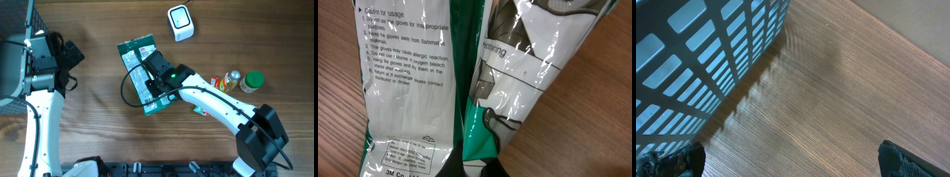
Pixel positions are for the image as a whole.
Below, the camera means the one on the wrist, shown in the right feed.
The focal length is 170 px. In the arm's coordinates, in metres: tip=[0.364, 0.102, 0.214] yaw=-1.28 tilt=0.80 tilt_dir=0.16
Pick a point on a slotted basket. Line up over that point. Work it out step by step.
Slotted basket: at (704, 59)
Where the gripper would land: (776, 149)
Error right in the image ≈ -0.074 m
Error up in the image ≈ 0.075 m
Image right, in the arm's axes = (cos(yaw), sin(yaw)) = (cos(-1.28), sin(-1.28)) = (0.287, -0.958)
Image up, in the arm's axes = (-sin(yaw), cos(yaw)) = (0.958, 0.287)
Move = error right × image right + error up × image up = -0.074 × (0.287, -0.958) + 0.075 × (0.958, 0.287) = (0.051, 0.092) m
New position = tip + move = (0.364, 0.102) + (0.051, 0.092) = (0.415, 0.194) m
Length of the move = √(0.051² + 0.092²) = 0.105 m
Lined up already (within 0.02 m)? 0.105 ≥ 0.02, so no
